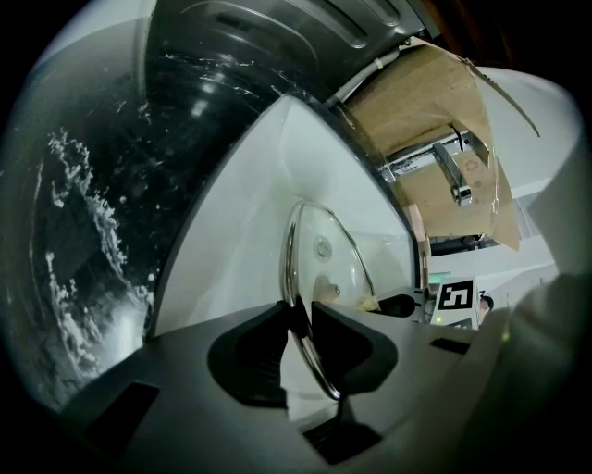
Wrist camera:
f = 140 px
The lid located at (x=324, y=264) closer than 0.2 m to the lens? Yes or no? Answer: no
Work out which of the surface at (x=419, y=197) and the surface at (x=311, y=164) is closer to the camera. Answer: surface at (x=311, y=164)
Which is further off, the surface at (x=349, y=327) or the surface at (x=337, y=280)? Answer: surface at (x=337, y=280)
How far does the surface at (x=256, y=236) lie from the point of view of this shot? [meters] Answer: 0.166
Estimate the camera's range to the surface at (x=342, y=115). [meters] Answer: 0.159
Along the viewing direction, how far away is the surface at (x=313, y=184)? [meters] Answer: 0.239
Can you measure the lid located at (x=324, y=264) to the surface at (x=311, y=164)? [meters] Answer: 0.197
